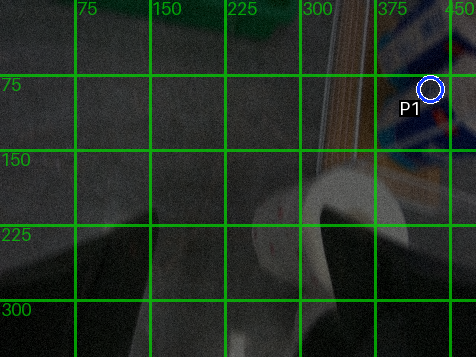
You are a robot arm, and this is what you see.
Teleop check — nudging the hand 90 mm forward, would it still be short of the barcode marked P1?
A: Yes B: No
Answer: A: Yes
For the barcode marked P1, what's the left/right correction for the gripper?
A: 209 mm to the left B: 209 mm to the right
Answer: B: 209 mm to the right
